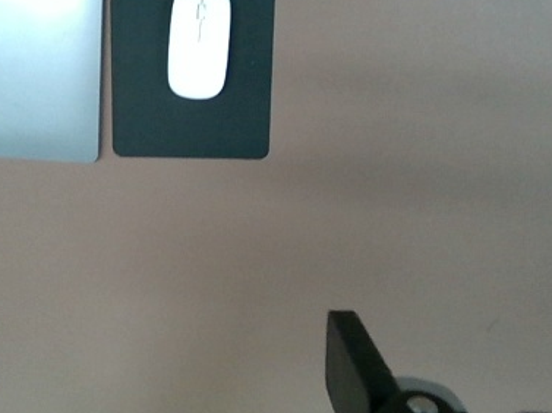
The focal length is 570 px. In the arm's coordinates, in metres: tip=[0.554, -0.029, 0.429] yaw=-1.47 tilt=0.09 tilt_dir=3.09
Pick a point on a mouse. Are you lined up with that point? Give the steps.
Mouse: pixel (199, 41)
Going straight down, the gripper lands at: (190, 111)
Gap right in the image ≈ 0.011 m
Gap up in the image ≈ 0.071 m
Image right, in the arm's axes = (cos(yaw), sin(yaw)) = (cos(-1.47), sin(-1.47)) = (0.101, -0.995)
Image up, in the arm's axes = (-sin(yaw), cos(yaw)) = (0.995, 0.101)
Move = gap right × image right + gap up × image up = 0.011 × (0.101, -0.995) + 0.071 × (0.995, 0.101) = (0.072, -0.004) m
Goal = tip + move = (0.554, -0.029) + (0.072, -0.004) = (0.626, -0.033) m
Distance to move = √(0.072² + (-0.004)²) = 0.072 m
Lined up (within 0.02 m)? 0.072 ≥ 0.02, so no
